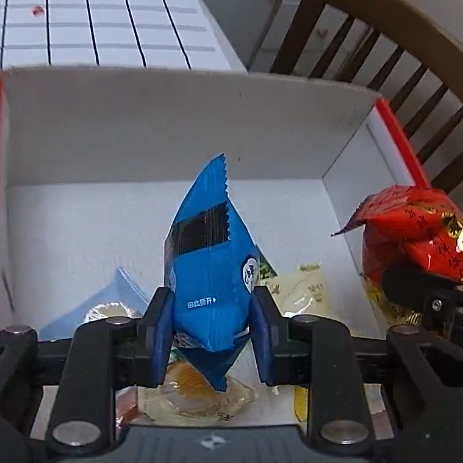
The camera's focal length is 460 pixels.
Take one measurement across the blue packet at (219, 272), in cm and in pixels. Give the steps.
Physical span ≈ 3.0 cm
Edge pixels: (165, 272), (257, 272)
Span in the image = 257 - 165 = 92 px
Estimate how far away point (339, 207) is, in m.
0.395
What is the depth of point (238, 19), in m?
0.900
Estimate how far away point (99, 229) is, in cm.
32.3
